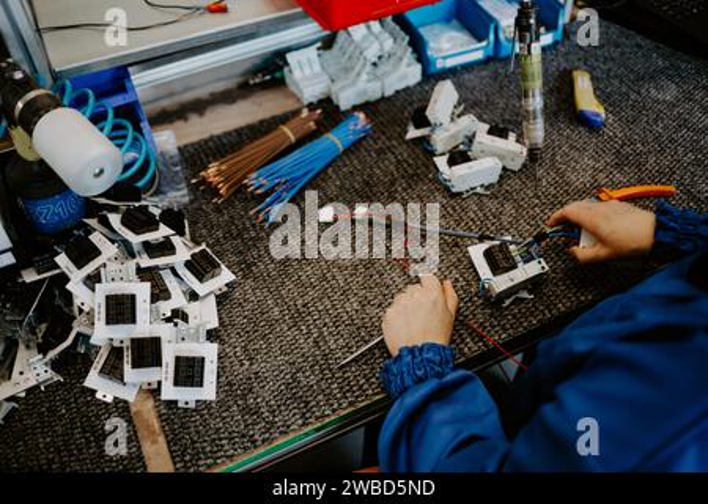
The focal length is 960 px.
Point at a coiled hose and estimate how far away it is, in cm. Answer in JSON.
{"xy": [117, 134], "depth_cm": 122.9}
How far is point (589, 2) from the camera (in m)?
1.51
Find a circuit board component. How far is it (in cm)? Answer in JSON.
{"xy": [507, 268], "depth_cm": 110.4}
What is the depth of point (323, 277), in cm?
114.8
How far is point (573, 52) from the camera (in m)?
1.43
